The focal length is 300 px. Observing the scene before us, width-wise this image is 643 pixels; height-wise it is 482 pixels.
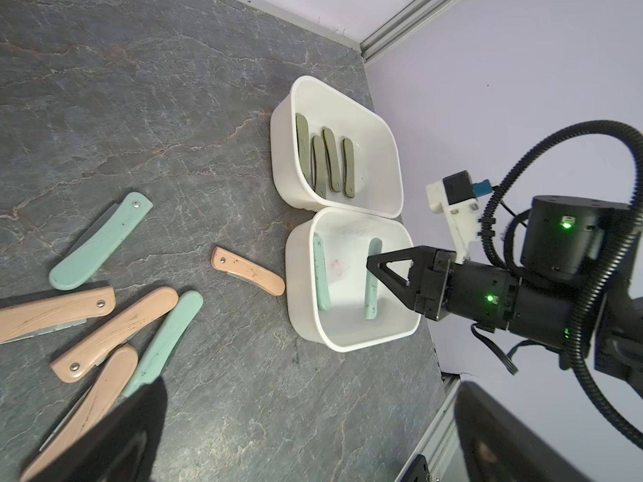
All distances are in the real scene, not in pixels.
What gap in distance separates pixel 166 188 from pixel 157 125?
6.4cm

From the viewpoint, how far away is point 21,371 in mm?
198

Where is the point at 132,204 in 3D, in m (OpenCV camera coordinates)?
(-0.174, -0.032, 0.260)

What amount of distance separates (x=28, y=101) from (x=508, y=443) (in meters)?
0.35

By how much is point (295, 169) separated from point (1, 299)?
10.78 inches

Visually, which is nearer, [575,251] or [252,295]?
[575,251]

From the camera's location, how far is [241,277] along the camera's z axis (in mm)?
332

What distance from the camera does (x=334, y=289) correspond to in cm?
44.8

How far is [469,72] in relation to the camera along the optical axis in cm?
57.9

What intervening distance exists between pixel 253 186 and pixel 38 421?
278 mm

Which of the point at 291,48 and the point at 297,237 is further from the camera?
the point at 291,48

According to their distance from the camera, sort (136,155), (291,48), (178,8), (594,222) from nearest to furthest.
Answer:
(594,222), (136,155), (178,8), (291,48)

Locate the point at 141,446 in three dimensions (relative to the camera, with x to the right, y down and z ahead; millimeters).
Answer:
(-51, 55, 82)

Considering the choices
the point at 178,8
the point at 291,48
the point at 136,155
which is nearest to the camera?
the point at 136,155

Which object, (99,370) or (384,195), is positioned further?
(384,195)

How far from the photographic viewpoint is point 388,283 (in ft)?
1.03

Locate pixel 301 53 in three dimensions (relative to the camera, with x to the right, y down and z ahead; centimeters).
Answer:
(-3.5, -29.3, 48.5)

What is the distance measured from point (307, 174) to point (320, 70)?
0.666ft

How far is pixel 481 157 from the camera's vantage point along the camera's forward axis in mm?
590

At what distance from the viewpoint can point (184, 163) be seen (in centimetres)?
30.9

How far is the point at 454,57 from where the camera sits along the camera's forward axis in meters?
0.59

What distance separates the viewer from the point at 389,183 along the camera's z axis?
1.714ft

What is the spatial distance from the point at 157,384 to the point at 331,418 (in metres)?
0.37
